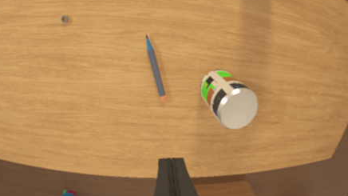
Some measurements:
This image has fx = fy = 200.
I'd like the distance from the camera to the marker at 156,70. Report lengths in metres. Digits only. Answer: 0.360
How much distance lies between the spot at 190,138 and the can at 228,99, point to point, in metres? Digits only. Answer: 0.185
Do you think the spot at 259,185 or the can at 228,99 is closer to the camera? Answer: can at 228,99
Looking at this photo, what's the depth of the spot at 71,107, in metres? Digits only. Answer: 0.376
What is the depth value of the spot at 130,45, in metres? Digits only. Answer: 0.346
